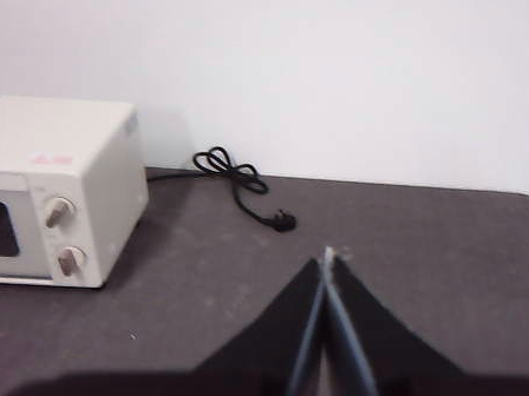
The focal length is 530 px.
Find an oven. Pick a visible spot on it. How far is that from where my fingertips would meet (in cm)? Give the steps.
Where the fingertips would meet: pixel (326, 270), depth ~ 13.4 cm
Oven: pixel (36, 190), depth ~ 61.9 cm
Forward = object depth - fingertip depth = 61.9 - 13.4 = 48.5 cm
Right of the fingertips ~ -33.6 cm
Down from the fingertips ~ 0.0 cm
Distance = sqrt(forward**2 + right**2 + down**2) = sqrt(48.5**2 + (-33.6)**2 + 0.0**2) = 59.0 cm
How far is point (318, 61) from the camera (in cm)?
89.2
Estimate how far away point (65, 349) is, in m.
0.642
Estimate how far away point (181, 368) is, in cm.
63.3
